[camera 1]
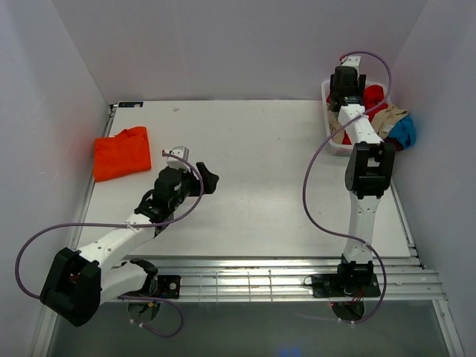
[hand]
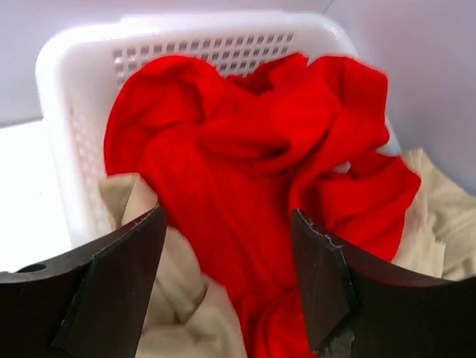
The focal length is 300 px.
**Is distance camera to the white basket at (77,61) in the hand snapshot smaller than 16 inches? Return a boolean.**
true

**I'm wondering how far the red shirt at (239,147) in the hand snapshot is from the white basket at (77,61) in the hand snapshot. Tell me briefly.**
approx 5.0 inches

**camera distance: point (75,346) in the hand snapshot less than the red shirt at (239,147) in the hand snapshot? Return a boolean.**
true

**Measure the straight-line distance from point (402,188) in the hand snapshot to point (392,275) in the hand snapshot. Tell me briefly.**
Estimated: 6.2 inches.

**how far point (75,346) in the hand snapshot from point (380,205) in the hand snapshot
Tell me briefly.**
About 7.3 inches.

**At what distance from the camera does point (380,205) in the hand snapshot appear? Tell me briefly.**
Roughly 7.8 inches from the viewpoint.

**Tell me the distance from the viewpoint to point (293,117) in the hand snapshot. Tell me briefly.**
Estimated at 7.6 inches.

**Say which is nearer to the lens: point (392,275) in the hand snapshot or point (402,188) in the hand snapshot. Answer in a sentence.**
Point (392,275) in the hand snapshot is nearer.

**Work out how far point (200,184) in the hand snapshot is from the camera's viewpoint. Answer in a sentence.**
Point (200,184) in the hand snapshot sits about 9.4 inches away.

